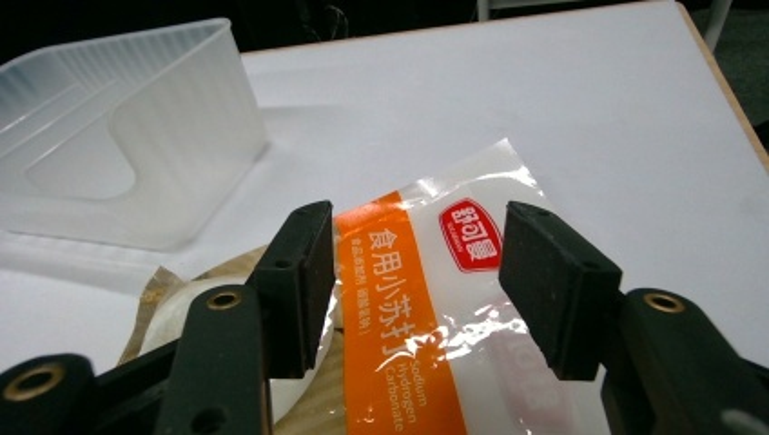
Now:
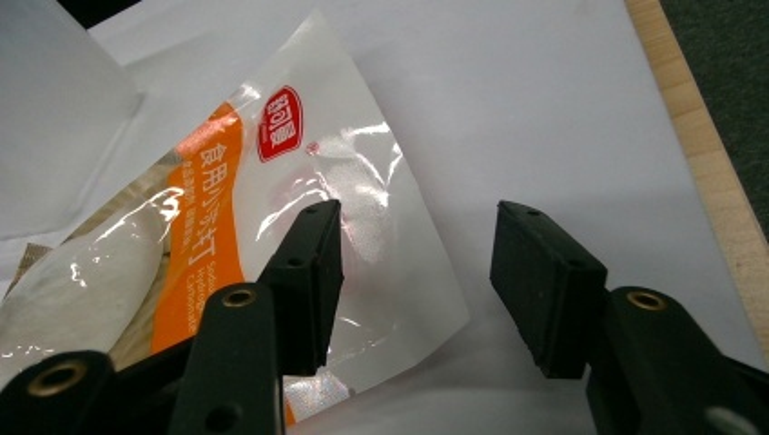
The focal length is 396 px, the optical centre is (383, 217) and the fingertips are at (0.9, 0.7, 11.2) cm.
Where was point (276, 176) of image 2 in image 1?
[483, 291]
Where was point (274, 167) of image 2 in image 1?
[479, 281]
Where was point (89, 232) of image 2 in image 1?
[230, 275]
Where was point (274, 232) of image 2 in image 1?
[490, 350]
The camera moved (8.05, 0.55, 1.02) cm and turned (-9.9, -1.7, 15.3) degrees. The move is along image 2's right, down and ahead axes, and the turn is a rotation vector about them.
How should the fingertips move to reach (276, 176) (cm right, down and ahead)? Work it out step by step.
Same point in image 1: (483, 291)
Lens distortion: small
With the camera's turn undone = (483, 291) rotated by (9.9, 1.7, -15.3) degrees = (501, 193)
Shift in x = 501 - 276 = 225 px
Pixels from centre = 501 - 383 = 118 px
Depth = (focal length · move right - pixels from centre · move ahead) / shift = (396 · 8.05 - 118 · 1.02) / 225 = (3187.8 - 120.36) / 225 = 3067.44 / 225 = 13.6 cm
Right of the camera = (x - centre x) · depth / focal length = (276 - 383) · 13.6 / 396 = -3.7 cm
Down from the camera = (y - centre y) · depth / focal length = (176 - 217) · 13.6 / 396 = -1.4 cm
From the fingertips = (right, down, depth) - fingertips = (-3.7, -1.4, 13.6) - (0.9, 0.7, 11.2) = (-4.6, -2.1, 2.4) cm
Between the fingers? no
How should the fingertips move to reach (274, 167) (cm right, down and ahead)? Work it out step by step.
Same point in image 1: (479, 281)
Lens distortion: small
With the camera's turn undone = (479, 281) rotated by (9.9, 1.7, -15.3) degrees = (495, 184)
Shift in x = 495 - 274 = 221 px
Pixels from centre = 495 - 383 = 112 px
Depth = (focal length · move right - pixels from centre · move ahead) / shift = (396 · 8.05 - 112 · 1.02) / 221 = (3187.8 - 114.24) / 221 = 3073.56 / 221 = 13.9 cm
Right of the camera = (x - centre x) · depth / focal length = (274 - 383) · 13.9 / 396 = -3.8 cm
Down from the camera = (y - centre y) · depth / focal length = (167 - 217) · 13.9 / 396 = -1.8 cm
From the fingertips = (right, down, depth) - fingertips = (-3.8, -1.8, 13.9) - (0.9, 0.7, 11.2) = (-4.7, -2.5, 2.7) cm
Between the fingers? no
